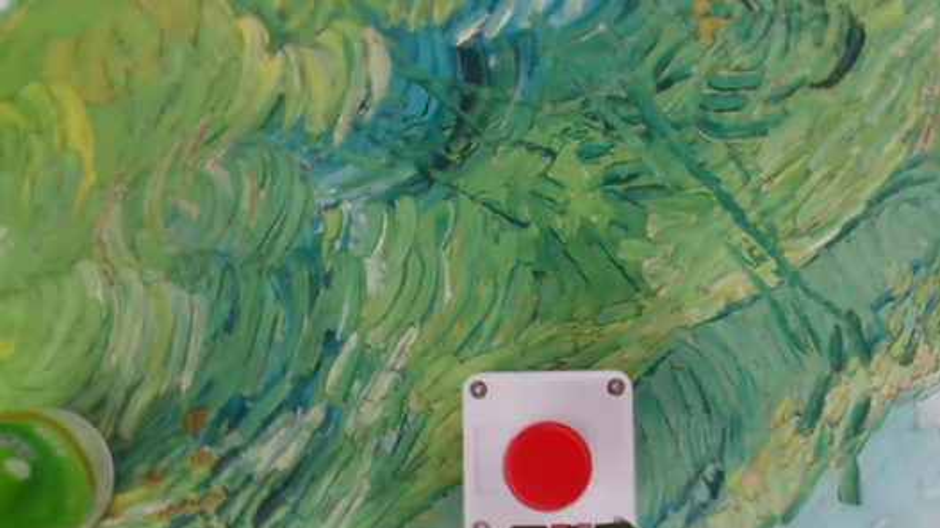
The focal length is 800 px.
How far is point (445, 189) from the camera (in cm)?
40.9
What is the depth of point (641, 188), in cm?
41.0
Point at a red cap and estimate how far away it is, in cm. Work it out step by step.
Location: (548, 452)
Edge pixels: (508, 486), (588, 446)
Span in the image = √((588 - 508)² + (486 - 446)²) = 89 px
Real span ≈ 3.4 cm
Distance from the camera = focal length · real span / span in the image = 800 · 3.4 / 89 = 30.6 cm
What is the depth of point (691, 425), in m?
0.41
